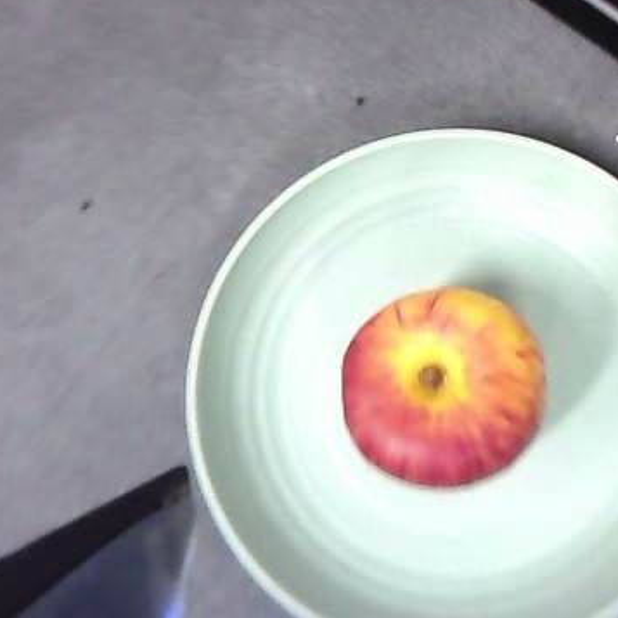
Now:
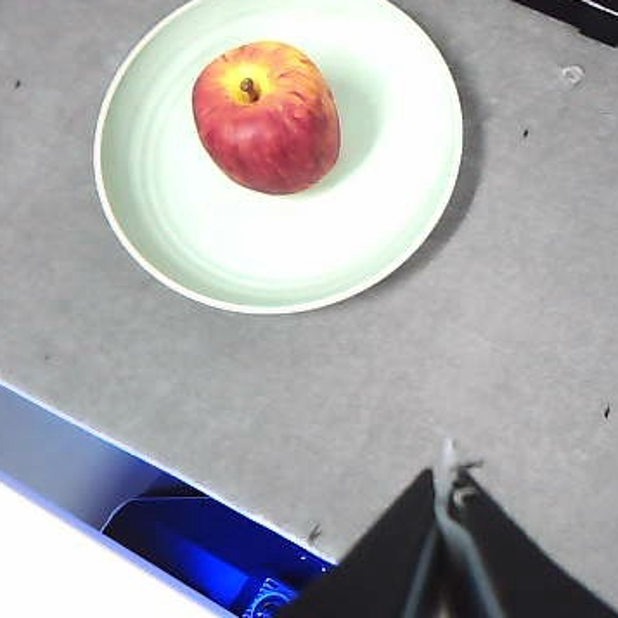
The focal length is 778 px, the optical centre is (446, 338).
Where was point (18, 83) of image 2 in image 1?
[86, 205]
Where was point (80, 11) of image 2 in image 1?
[183, 103]
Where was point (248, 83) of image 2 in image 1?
[433, 374]
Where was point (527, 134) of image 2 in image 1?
out of view
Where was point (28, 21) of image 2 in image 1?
[107, 107]
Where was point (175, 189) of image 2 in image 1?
[292, 420]
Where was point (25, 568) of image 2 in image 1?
out of view
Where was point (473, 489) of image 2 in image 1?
on the gripper
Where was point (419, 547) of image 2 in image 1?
on the gripper
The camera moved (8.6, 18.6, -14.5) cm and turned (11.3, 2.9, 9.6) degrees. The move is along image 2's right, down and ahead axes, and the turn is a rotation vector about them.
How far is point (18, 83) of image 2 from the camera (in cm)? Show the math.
Same point in image 1: (86, 205)
Lens distortion: small
Without the rotation = (86, 205) rotated by (-11.3, -2.9, -9.6) degrees = (35, 424)
Disparity in y = 424 − 83 = 341 px
Pixels from centre = 424 − 338 = 86 px
Depth = (focal length × move down − pixels from centre × move ahead) / disparity = (778 × 18.6 − 86 × (-14.5)) / 341 = (14470.8 − (-1247)) / 341 = 15717.8 / 341 = 46.1 cm
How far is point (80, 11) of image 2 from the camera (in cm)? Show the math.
Same point in image 1: (183, 103)
Lens distortion: small
Without the rotation = (183, 103) rotated by (-11.3, -2.9, -9.6) degrees = (125, 308)
Disparity in y = 308 − 11 = 297 px
Pixels from centre = 308 − 338 = -30 px
Depth = (focal length × move down − pixels from centre × move ahead) / disparity = (778 × 18.6 − (-30) × (-14.5)) / 297 = (14470.8 − 435) / 297 = 14035.8 / 297 = 47.3 cm
